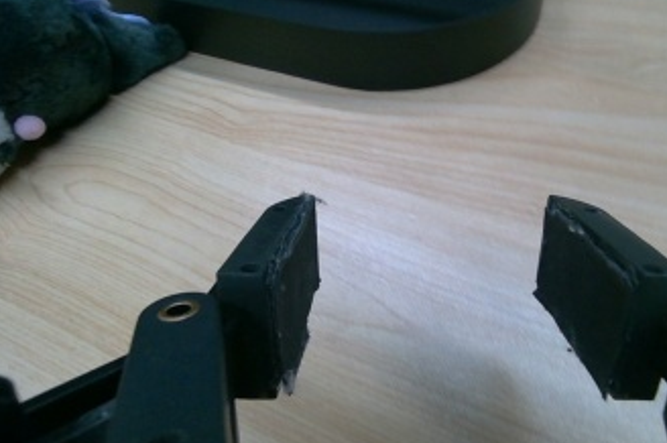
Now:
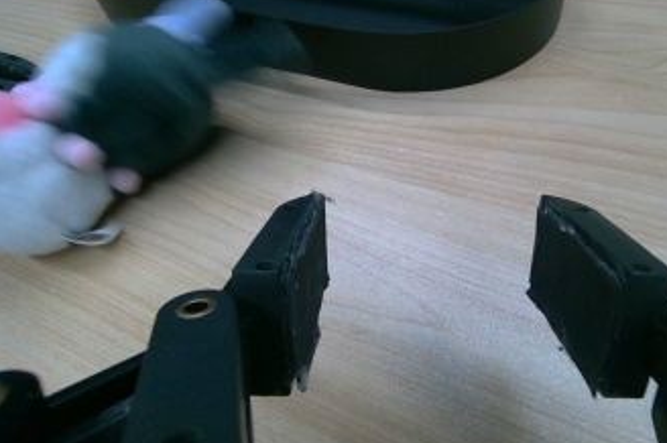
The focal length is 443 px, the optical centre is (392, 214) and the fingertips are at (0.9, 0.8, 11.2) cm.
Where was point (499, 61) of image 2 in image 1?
[477, 61]
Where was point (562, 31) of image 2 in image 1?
[541, 30]
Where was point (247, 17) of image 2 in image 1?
[227, 15]
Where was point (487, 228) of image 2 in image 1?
[460, 232]
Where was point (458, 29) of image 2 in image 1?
[434, 27]
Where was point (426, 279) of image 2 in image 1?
[396, 284]
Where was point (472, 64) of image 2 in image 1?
[451, 63]
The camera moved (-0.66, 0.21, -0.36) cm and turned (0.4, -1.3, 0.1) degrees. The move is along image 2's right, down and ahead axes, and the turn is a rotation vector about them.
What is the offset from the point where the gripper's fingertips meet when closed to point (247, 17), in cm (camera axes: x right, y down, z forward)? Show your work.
Match in image 1: (227, 15)
Lens distortion: small
With the camera's turn undone = (227, 15) rotated by (-0.4, 1.3, -0.1) degrees = (239, 21)
Parallax in x = 239 − 247 = -8 px, too small to triangulate
Depth by eye ≈ 20.1 cm
Right of the camera = (x − centre x) × depth / focal length = (247 − 392) × 20.1 / 443 = -6.6 cm
Down from the camera = (y − centre y) × depth / focal length = (17 − 214) × 20.1 / 443 = -8.9 cm
Offset = (right, down, depth) − fingertips = (-6.6, -8.9, 20.1) − (0.9, 0.8, 11.2) = (-7.5, -9.7, 8.9) cm
Between the fingers? no
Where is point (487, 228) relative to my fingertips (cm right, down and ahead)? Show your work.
Match in image 1: (460, 232)
Lens distortion: small
With the camera's turn undone = (460, 232) rotated by (-0.4, 1.3, -0.1) degrees = (470, 235)
Parallax in x = 470 − 487 = -17 px
Pixels from centre = 470 − 392 = 78 px
Depth = (focal length × move right − pixels from centre × move ahead) / parallax = (443 × (-0.66) − 78 × (-0.36)) / (-17) = (-292.38 − (-28.08)) / (-17) = -264.3 / (-17) = 15.5 cm
Right of the camera = (x − centre x) × depth / focal length = (487 − 392) × 15.5 / 443 = 3.3 cm
Down from the camera = (y − centre y) × depth / focal length = (228 − 214) × 15.5 / 443 = 0.5 cm
Offset = (right, down, depth) − fingertips = (3.3, 0.5, 15.5) − (0.9, 0.8, 11.2) = (2.4, -0.3, 4.3) cm
Between the fingers? no
